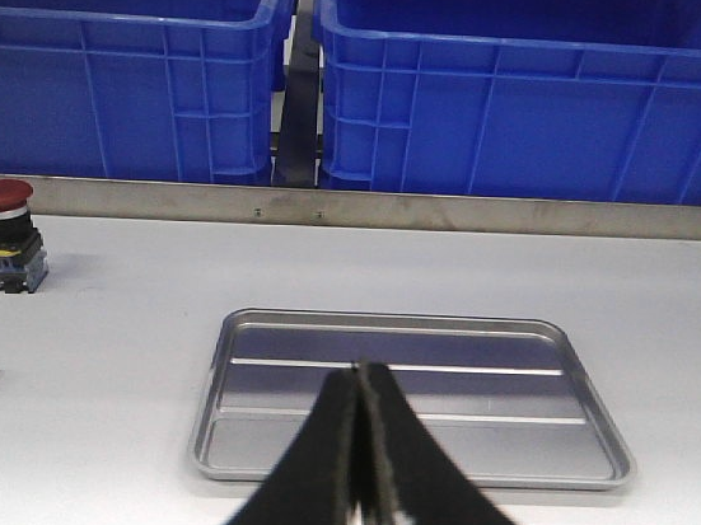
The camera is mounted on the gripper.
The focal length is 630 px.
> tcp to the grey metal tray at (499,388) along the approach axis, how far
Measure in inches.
9.5
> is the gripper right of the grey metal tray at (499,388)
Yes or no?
No
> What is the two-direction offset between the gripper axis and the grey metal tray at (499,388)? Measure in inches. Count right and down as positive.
(3.6, 6.1)
